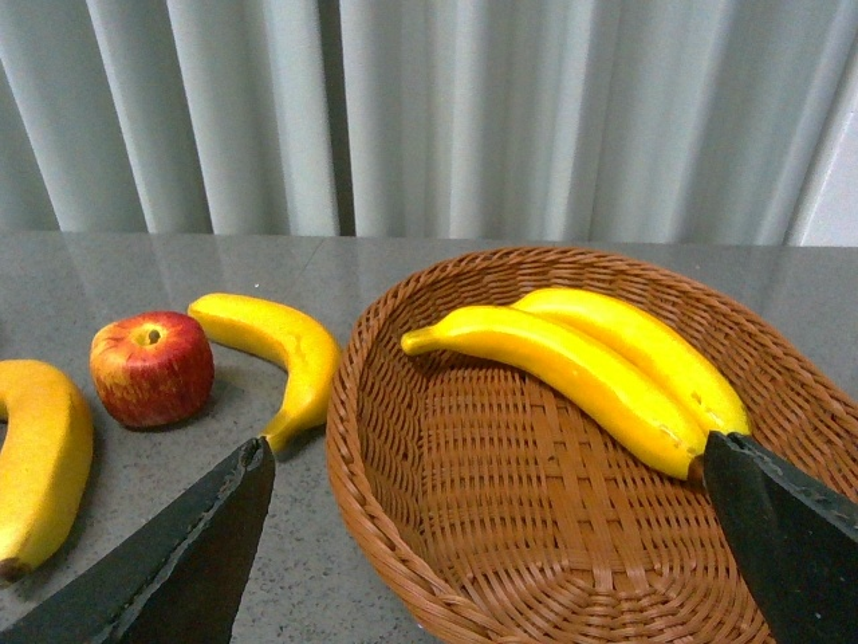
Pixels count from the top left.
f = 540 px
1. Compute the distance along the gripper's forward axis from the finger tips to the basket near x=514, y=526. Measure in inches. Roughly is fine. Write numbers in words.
Four inches
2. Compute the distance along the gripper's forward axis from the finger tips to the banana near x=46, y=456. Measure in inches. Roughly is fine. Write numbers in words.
Five inches
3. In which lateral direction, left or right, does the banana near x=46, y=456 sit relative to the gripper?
Left
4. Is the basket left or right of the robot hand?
Right
